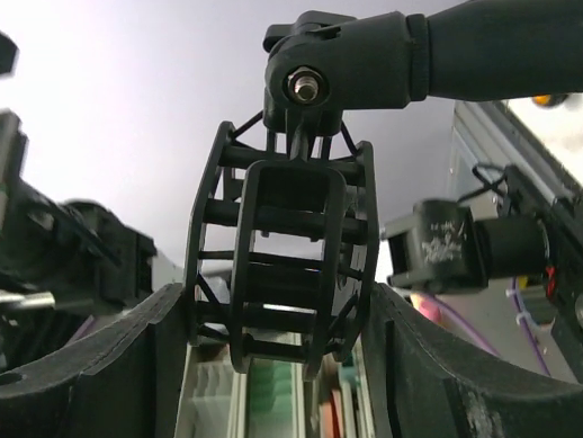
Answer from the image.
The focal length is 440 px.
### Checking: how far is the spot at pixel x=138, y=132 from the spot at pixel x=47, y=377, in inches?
It's about 25.2 in.

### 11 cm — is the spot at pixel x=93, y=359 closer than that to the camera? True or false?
true

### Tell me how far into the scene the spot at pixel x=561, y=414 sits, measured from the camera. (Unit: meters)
Around 0.040 m.

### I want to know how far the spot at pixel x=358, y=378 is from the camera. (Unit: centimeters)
It's 206.8 cm away.

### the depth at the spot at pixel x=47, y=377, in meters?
Approximately 0.070 m.

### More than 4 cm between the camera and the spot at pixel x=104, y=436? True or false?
true

